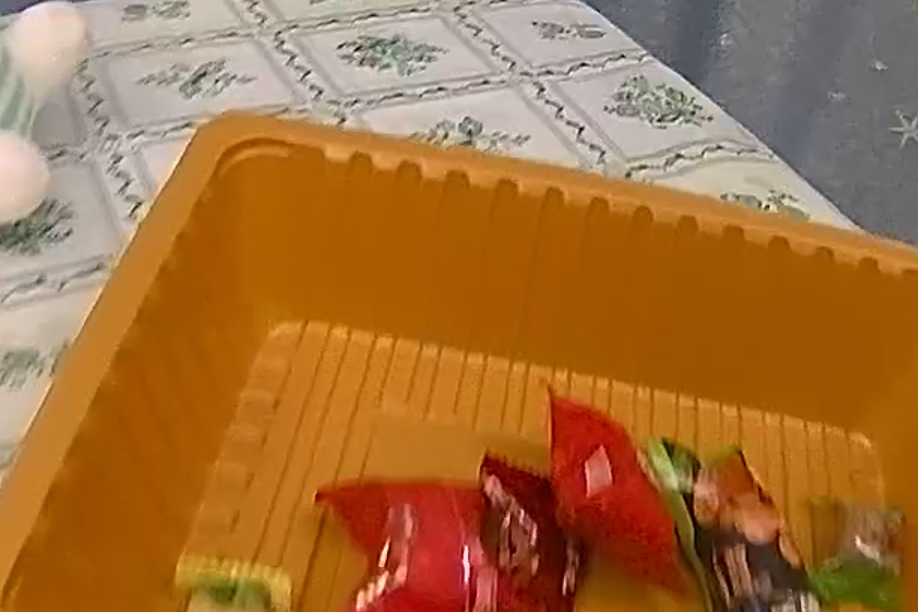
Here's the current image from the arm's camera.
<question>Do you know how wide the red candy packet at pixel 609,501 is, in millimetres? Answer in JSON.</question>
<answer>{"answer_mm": 27}</answer>
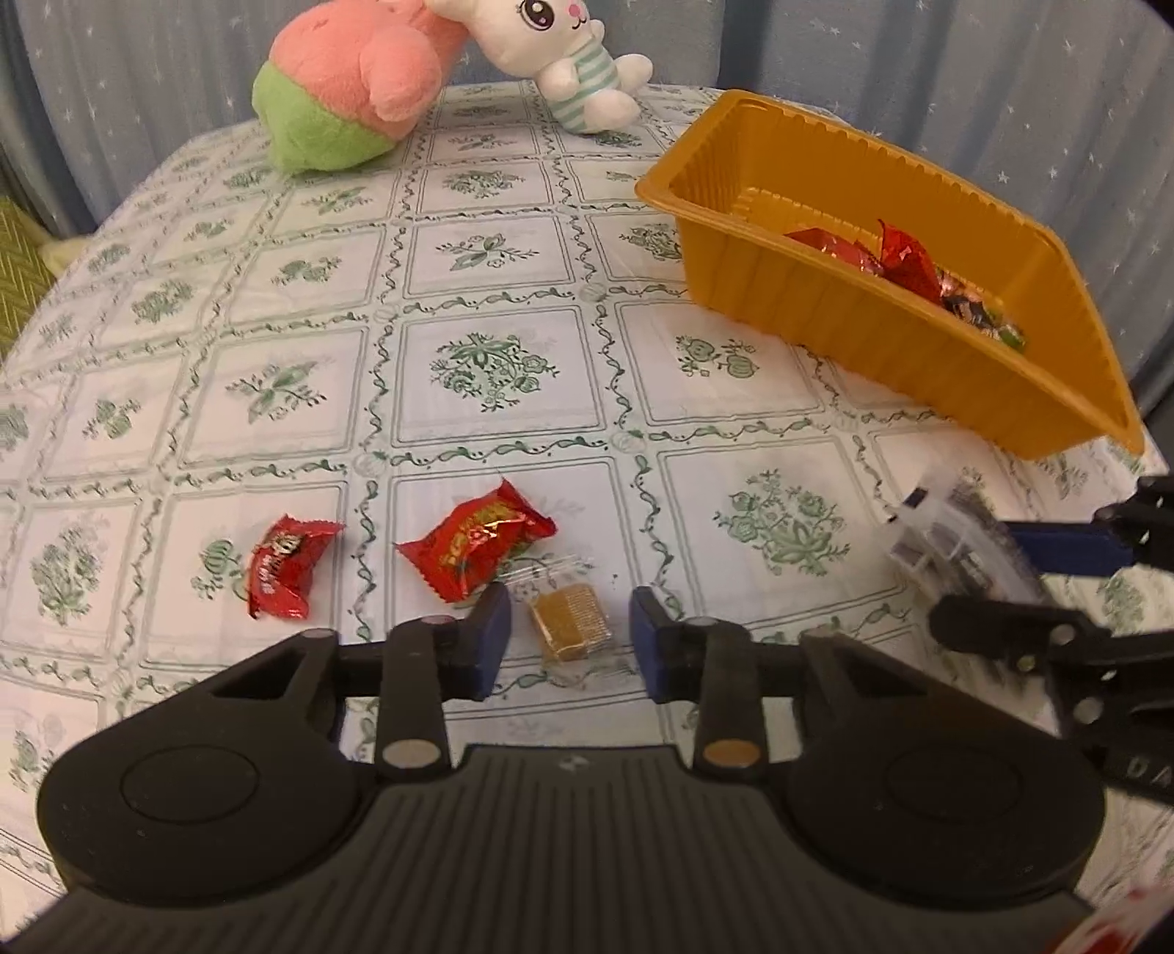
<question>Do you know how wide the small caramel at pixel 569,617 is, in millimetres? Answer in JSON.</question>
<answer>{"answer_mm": 19}</answer>
